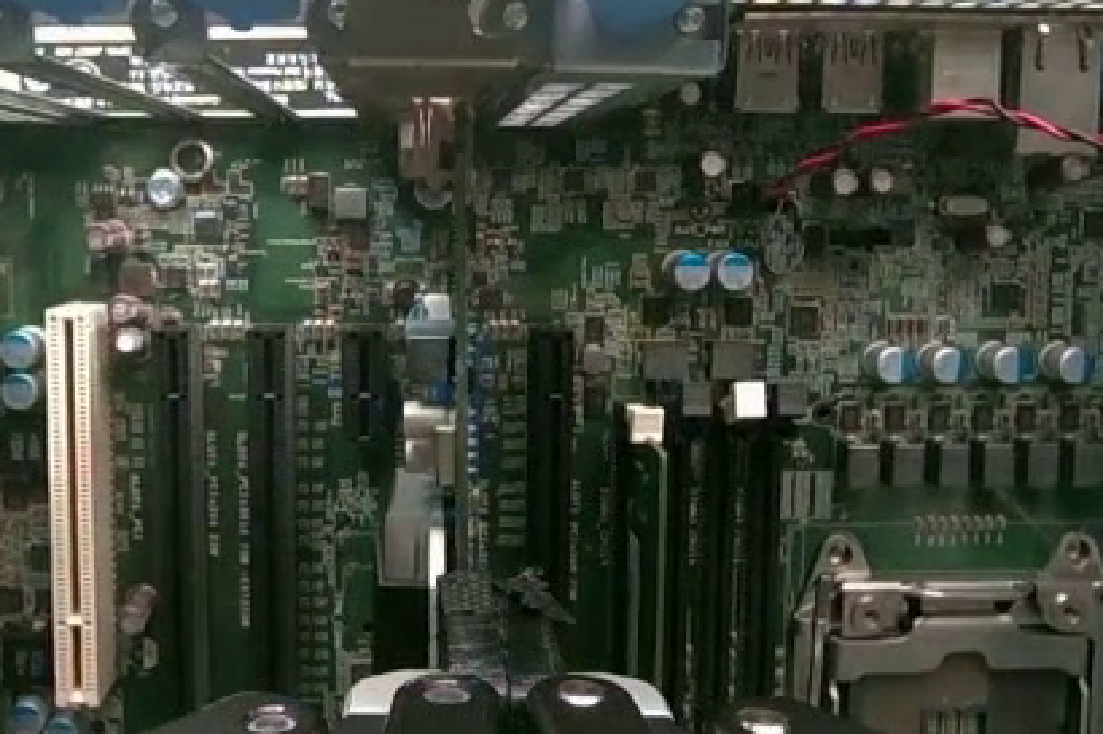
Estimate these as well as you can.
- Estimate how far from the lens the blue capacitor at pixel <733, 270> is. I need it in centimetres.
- 22.7 centimeters
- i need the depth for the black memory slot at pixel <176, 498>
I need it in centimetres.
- 23.5 centimeters
